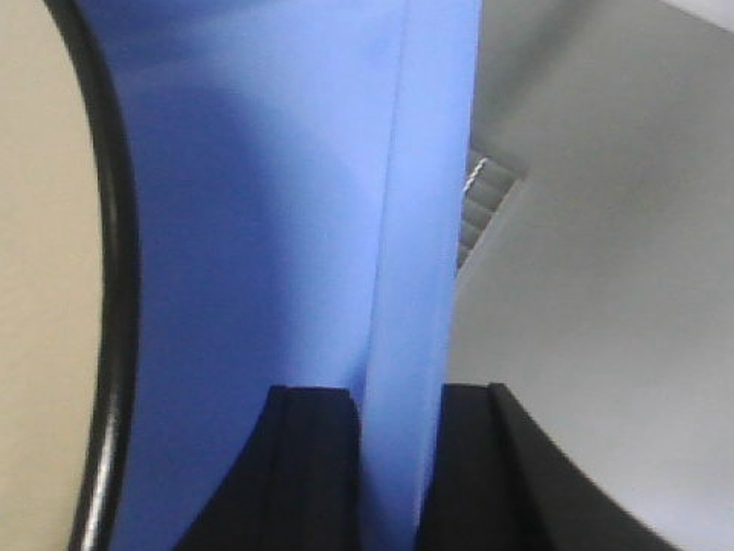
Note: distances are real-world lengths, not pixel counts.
As the crow flies, pixel (196, 348) to pixel (128, 360) is 0.089 m.
The range from the camera to pixel (589, 32) is 1.206 m.
Comparing pixel (336, 51) with pixel (370, 431), the object at greater depth is pixel (336, 51).
The depth of pixel (128, 360) is 0.102 m.
